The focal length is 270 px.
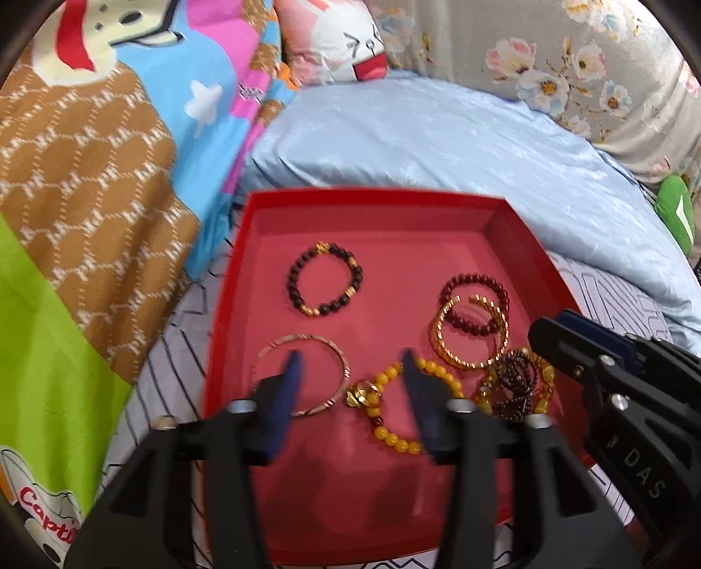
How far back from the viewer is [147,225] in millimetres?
155

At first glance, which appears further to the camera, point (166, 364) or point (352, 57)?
point (352, 57)

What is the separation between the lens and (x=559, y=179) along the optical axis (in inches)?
12.98

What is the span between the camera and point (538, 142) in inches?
18.58

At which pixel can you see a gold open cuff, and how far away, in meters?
[438, 335], 0.174 meters

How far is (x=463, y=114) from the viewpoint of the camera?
0.468 m

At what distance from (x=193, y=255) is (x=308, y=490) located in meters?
0.202

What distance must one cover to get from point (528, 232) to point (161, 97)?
0.332 metres

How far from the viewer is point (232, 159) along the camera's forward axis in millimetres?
244

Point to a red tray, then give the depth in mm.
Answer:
(373, 195), 216 mm

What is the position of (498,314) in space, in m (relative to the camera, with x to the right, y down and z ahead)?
(0.113, 0.022, 0.182)

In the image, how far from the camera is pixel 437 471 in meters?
0.125

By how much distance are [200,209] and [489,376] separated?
267 mm

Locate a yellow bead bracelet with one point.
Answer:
(432,367)

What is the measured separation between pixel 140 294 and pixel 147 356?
47 millimetres

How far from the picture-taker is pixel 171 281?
181 millimetres

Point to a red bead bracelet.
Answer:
(471, 277)

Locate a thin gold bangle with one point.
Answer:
[316,338]

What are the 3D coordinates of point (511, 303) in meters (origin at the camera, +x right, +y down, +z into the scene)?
(0.141, 0.016, 0.204)

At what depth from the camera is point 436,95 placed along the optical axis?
0.563m

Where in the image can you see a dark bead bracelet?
[325, 280]

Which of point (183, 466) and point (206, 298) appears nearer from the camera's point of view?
point (183, 466)

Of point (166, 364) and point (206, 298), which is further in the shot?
point (206, 298)
